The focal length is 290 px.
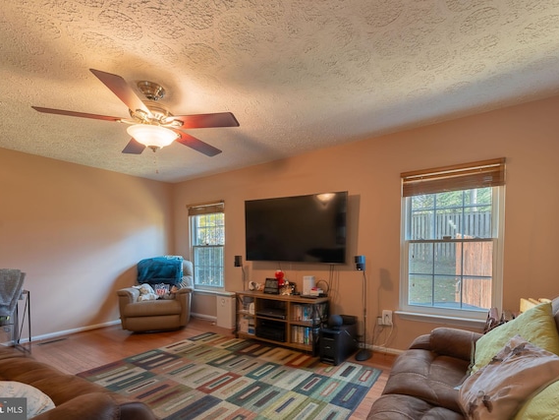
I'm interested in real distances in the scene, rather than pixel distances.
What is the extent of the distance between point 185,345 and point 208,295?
1294 mm

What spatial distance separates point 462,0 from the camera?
1.43 metres

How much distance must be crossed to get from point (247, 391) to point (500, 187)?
2831 millimetres

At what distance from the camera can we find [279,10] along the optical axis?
4.83 feet

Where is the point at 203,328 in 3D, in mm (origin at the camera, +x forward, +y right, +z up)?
(4268, -1120, -1739)

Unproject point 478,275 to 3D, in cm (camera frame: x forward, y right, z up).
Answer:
(276, 186, -61)

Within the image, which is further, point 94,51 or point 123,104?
point 123,104

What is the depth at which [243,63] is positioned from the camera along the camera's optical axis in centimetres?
189

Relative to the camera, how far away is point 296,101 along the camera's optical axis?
2.43 metres

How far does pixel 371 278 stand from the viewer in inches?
129

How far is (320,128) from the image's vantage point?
9.93ft

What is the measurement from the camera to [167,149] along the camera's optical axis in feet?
11.7

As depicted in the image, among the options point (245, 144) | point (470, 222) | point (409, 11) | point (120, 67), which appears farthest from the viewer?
point (245, 144)

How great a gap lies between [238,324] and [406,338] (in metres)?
2.04

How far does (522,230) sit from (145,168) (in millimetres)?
4677

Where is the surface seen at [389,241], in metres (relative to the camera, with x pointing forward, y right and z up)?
(3.19, 1.19, -0.34)

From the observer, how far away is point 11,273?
313cm

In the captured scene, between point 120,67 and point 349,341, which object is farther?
point 349,341

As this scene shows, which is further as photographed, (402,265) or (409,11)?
(402,265)

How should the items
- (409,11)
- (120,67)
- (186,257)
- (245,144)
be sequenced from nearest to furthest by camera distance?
(409,11)
(120,67)
(245,144)
(186,257)

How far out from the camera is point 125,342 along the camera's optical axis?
3604 millimetres

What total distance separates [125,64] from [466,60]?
222 cm

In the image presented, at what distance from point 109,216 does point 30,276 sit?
4.09 ft
